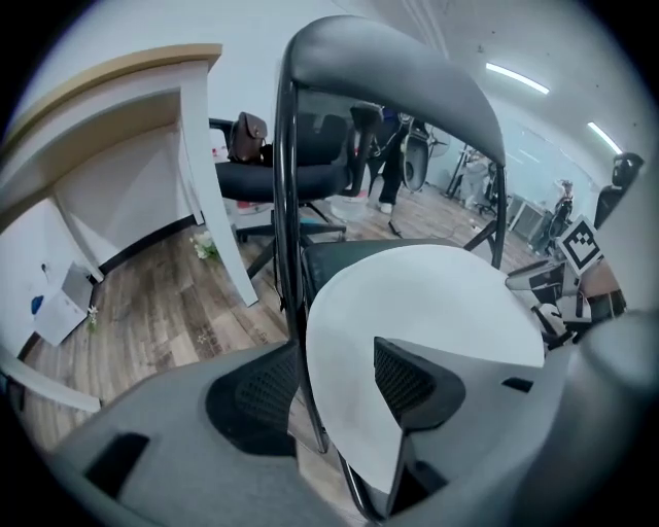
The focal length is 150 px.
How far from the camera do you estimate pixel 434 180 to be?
3.326 m

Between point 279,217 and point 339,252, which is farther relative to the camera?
point 339,252

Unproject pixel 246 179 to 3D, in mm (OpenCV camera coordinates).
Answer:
(-225, -216, 339)

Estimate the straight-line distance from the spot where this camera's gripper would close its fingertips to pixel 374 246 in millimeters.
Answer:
197

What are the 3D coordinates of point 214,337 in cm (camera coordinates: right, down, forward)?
(-44.0, 26.8, 45.9)

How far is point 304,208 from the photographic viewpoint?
1.292 meters

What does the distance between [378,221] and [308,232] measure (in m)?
0.704

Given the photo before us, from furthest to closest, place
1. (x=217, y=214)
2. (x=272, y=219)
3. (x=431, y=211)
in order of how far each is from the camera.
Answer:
(x=431, y=211) > (x=272, y=219) > (x=217, y=214)

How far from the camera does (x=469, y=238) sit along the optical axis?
1355mm

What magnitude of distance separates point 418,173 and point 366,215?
57.4cm

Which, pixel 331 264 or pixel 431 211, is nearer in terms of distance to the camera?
pixel 331 264

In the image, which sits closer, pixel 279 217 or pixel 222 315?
pixel 279 217

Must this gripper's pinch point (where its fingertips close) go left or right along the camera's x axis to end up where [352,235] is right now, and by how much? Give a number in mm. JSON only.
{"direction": "right", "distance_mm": 113}

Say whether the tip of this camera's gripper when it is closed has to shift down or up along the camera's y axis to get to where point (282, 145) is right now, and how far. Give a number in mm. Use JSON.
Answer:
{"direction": "up", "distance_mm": 159}

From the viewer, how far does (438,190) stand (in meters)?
2.945

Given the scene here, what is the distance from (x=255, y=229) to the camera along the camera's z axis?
30.44 inches

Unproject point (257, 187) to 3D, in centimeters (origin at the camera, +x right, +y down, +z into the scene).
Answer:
(-19.1, -19.0, 34.3)

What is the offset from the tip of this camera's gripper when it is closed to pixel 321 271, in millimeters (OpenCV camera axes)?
(-27, -43, 114)

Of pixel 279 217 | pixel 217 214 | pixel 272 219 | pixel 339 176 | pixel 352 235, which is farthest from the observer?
pixel 352 235

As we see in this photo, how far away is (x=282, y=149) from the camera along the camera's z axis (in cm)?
11.7

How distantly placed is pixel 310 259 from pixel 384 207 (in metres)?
1.394

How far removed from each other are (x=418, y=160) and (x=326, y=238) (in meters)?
0.997

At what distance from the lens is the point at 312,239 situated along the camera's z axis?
37.43 inches

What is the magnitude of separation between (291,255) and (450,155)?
452.0cm

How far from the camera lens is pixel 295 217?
5.42 inches

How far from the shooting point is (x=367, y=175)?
3.396ft

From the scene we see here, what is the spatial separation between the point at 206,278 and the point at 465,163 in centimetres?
414.2
